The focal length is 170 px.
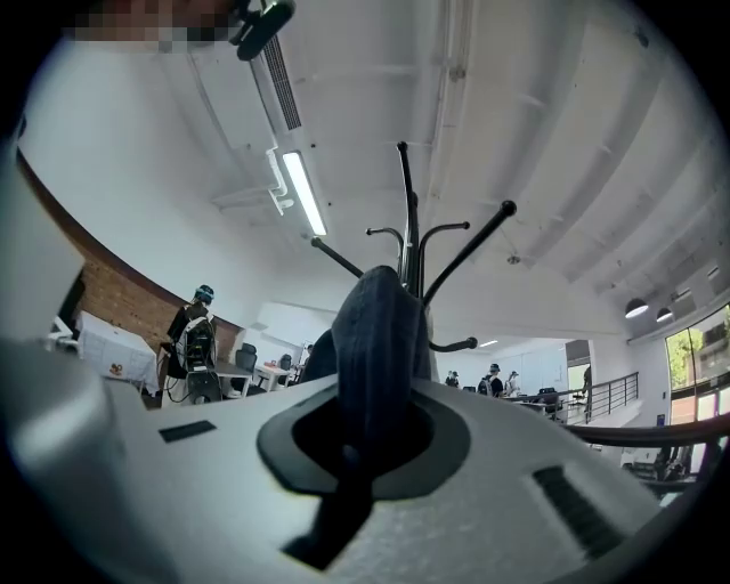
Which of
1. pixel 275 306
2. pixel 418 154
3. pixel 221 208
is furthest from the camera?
pixel 275 306

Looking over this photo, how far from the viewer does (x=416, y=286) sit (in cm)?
31.2

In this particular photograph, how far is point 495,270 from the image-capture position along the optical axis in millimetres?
2948

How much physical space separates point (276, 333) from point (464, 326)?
3944 millimetres

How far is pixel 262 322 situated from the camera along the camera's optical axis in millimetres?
3200

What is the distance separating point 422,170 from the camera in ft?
5.826

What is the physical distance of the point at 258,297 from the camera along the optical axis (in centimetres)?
304.9

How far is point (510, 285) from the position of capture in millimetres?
2876

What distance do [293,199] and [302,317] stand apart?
307.8 centimetres

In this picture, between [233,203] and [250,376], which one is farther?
[250,376]

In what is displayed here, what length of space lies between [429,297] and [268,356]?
4278mm

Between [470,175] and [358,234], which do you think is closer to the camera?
[470,175]

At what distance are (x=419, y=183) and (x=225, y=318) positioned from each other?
3.557m

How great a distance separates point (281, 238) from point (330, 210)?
1182 mm

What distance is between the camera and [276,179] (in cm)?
150.5

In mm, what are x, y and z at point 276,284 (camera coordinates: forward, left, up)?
(3327, 1855, 55)

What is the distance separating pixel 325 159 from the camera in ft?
6.051

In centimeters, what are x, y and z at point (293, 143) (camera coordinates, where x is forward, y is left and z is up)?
(153.5, 82.6, 164.4)

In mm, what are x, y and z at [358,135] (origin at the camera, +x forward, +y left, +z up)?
(1542, 83, 1689)

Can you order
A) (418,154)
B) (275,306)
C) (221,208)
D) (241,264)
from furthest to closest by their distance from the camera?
(275,306)
(241,264)
(221,208)
(418,154)

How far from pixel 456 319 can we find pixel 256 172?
3924 mm

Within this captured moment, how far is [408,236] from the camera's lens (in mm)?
361

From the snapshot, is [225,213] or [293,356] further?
[293,356]
